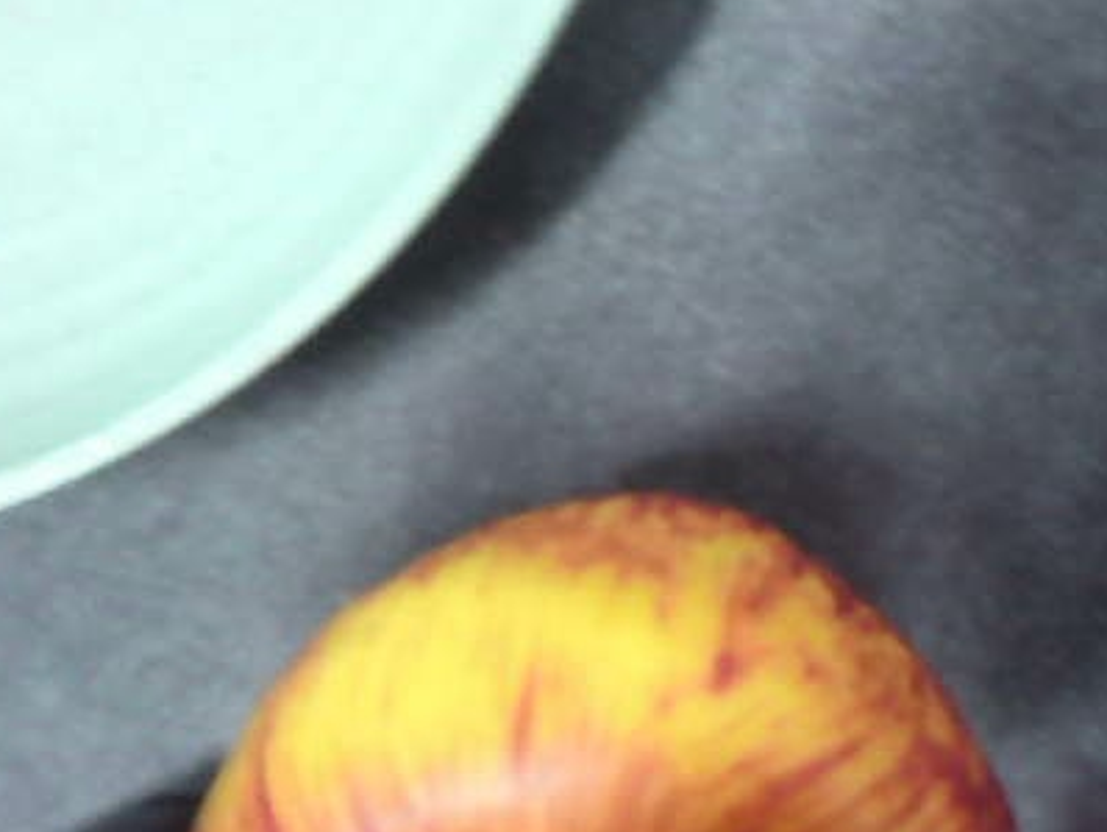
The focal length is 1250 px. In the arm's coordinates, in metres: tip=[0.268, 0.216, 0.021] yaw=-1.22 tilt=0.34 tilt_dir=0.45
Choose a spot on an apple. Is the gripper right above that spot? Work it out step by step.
Apple: at (607, 805)
Spot straight below the gripper: (652, 789)
Offset right in the image ≈ -0.002 m
Offset up in the image ≈ 0.011 m
Image right, in the arm's axes = (cos(yaw), sin(yaw)) = (cos(-1.22), sin(-1.22)) = (0.344, -0.939)
Image up, in the arm's axes = (-sin(yaw), cos(yaw)) = (0.939, 0.344)
Move = offset right × image right + offset up × image up = -0.002 × (0.344, -0.939) + 0.011 × (0.939, 0.344) = (0.010, 0.006) m
Goal = tip + move = (0.268, 0.216) + (0.010, 0.006) = (0.278, 0.222) m
Length of the move = √(0.010² + 0.006²) = 0.012 m
Lined up (within 0.02 m)? 0.012 < 0.02, so yes
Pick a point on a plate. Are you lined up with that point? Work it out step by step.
Plate: at (48, 160)
Spot straight below the gripper: (652, 789)
Offset right in the image ≈ -0.069 m
Offset up in the image ≈ 0.068 m
Image right, in the arm's axes = (cos(yaw), sin(yaw)) = (cos(-1.22), sin(-1.22)) = (0.344, -0.939)
Image up, in the arm's axes = (-sin(yaw), cos(yaw)) = (0.939, 0.344)
Move = offset right × image right + offset up × image up = -0.069 × (0.344, -0.939) + 0.068 × (0.939, 0.344) = (0.040, 0.088) m
Goal = tip + move = (0.268, 0.216) + (0.040, 0.088) = (0.308, 0.304) m
Length of the move = √(0.040² + 0.088²) = 0.097 m
Lined up (within 0.02 m)? 0.097 ≥ 0.02, so no
